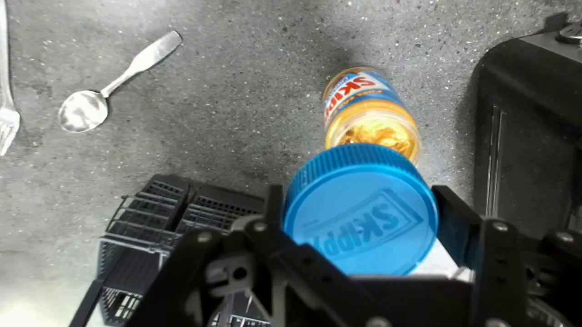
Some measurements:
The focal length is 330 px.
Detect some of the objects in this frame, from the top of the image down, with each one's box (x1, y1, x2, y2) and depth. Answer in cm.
1. silver fork: [0, 0, 20, 156], 37.7 cm
2. silver spoon: [58, 30, 182, 133], 36.1 cm
3. black dish rack: [70, 174, 270, 327], 32.7 cm

